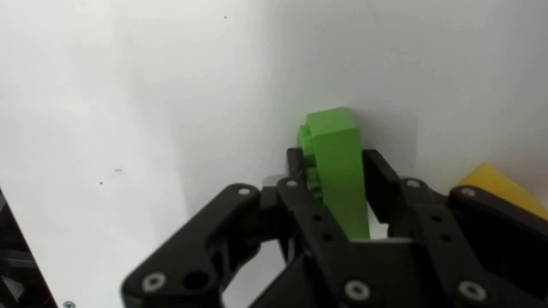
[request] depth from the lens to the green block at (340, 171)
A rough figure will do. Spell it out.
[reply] Thirteen centimetres
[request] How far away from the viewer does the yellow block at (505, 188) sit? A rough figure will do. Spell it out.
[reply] Fifteen centimetres
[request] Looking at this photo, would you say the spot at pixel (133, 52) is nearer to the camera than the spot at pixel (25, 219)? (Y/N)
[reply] Y
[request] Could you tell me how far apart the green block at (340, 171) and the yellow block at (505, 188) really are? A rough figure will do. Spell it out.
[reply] Eight centimetres
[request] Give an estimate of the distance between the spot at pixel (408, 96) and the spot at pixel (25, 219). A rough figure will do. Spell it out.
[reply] Twenty-two centimetres
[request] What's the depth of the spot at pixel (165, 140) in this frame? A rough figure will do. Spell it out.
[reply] Sixteen centimetres
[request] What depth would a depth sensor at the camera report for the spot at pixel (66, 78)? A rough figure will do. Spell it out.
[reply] Fifteen centimetres
